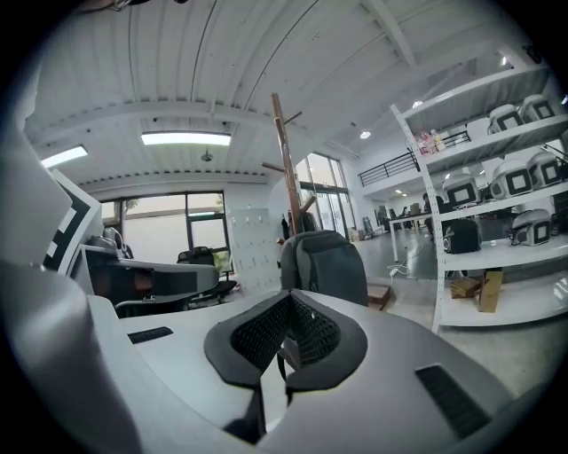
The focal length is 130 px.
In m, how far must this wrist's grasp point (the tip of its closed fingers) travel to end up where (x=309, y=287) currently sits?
0.170

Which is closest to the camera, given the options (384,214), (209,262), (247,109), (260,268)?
(247,109)

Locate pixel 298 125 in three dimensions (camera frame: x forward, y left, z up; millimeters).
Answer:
(1923, -153, 1686)

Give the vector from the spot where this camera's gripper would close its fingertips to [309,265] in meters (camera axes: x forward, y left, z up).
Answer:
(0.160, -0.048, -0.027)

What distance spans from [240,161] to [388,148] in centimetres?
680.1

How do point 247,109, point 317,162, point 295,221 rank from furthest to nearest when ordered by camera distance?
point 317,162
point 247,109
point 295,221

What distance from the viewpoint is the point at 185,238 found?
2655mm

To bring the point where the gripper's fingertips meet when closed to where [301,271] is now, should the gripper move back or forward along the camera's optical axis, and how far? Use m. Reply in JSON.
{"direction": "forward", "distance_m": 0.165}

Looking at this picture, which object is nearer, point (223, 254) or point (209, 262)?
point (209, 262)

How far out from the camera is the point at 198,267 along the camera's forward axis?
0.341ft

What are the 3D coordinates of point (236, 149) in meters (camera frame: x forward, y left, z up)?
(2.230, 0.998, 1.455)

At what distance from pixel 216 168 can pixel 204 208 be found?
103.3 cm

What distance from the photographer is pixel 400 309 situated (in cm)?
108.3

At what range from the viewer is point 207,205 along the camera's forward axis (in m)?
3.006

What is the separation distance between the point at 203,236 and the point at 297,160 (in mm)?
2776

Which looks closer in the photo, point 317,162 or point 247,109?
point 247,109

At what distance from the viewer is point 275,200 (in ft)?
12.279

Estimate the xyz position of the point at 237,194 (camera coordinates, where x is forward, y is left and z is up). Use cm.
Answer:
(320.7, 131.3, 80.2)

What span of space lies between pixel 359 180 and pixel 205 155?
7.362 m

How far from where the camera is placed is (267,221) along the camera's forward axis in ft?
9.893

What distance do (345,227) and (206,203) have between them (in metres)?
5.413

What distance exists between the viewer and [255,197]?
11.289 ft

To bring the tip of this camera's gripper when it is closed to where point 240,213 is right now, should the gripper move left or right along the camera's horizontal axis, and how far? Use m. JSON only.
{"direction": "left", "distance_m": 1.002}

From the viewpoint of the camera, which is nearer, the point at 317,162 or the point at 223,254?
the point at 223,254

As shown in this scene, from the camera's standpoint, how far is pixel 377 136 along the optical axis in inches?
198.03

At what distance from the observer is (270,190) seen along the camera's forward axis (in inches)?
146.03

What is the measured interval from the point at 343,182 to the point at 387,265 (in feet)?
18.050
